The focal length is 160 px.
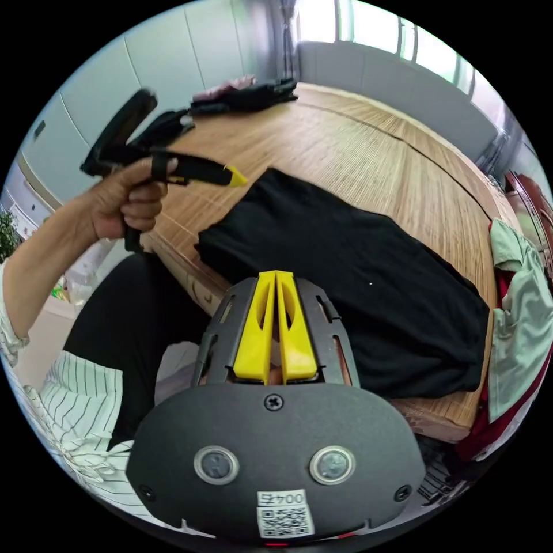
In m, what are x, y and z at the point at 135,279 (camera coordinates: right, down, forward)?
(-0.352, -0.007, 0.316)

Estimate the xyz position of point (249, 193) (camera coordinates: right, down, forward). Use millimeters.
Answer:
(-56, -193, 323)

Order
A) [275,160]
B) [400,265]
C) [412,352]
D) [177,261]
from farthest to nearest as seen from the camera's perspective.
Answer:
[275,160], [177,261], [400,265], [412,352]

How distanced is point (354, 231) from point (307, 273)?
129mm

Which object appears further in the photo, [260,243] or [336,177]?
[336,177]

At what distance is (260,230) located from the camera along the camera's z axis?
0.287 meters

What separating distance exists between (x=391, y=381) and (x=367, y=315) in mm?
120

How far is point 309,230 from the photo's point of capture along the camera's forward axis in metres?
0.282

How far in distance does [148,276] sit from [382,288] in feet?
1.735

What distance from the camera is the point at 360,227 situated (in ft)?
0.902

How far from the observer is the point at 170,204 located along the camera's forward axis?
0.365 meters

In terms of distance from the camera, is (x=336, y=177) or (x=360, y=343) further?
(x=336, y=177)

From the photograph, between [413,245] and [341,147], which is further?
[341,147]

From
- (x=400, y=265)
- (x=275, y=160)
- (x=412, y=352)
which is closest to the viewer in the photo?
(x=412, y=352)

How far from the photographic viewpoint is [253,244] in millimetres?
276

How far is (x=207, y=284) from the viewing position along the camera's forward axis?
294 millimetres

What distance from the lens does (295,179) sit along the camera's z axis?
1.027 ft

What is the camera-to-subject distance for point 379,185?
0.351 m

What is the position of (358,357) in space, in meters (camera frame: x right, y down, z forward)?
(0.123, 0.111, 0.204)

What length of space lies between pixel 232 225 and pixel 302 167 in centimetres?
27.5

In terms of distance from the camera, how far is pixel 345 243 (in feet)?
0.876

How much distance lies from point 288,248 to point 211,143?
1.980 ft

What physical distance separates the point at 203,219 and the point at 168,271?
0.191 meters
